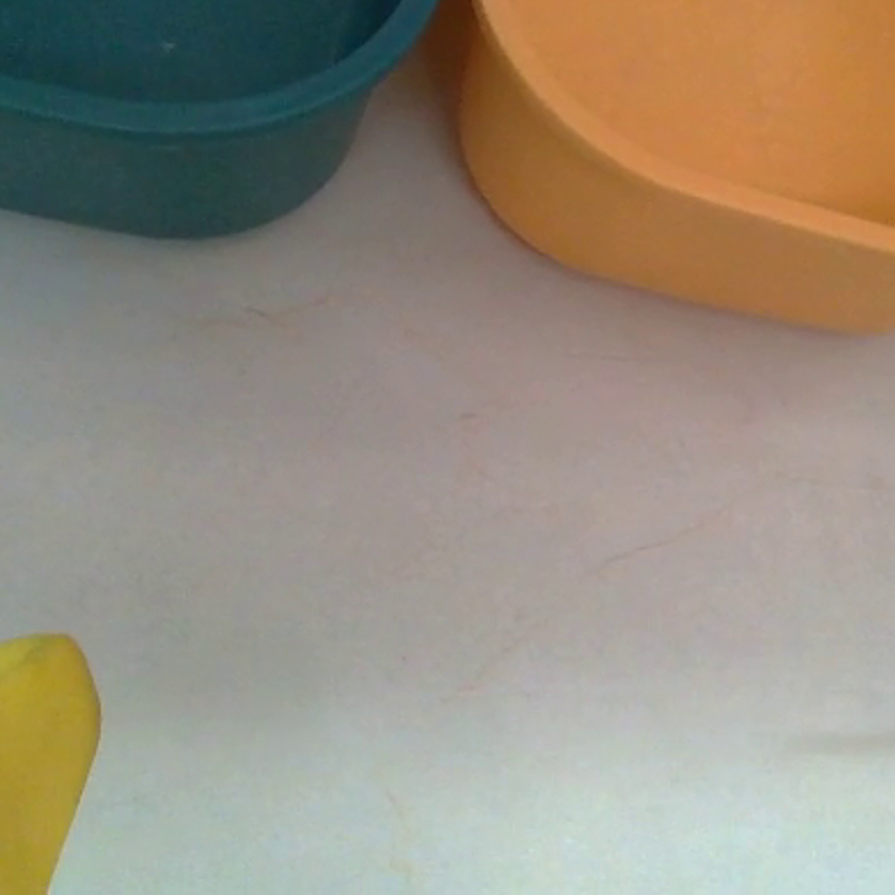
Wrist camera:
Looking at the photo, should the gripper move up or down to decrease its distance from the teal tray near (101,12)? up
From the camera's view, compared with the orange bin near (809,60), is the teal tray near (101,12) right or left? left
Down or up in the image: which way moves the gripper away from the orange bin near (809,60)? down
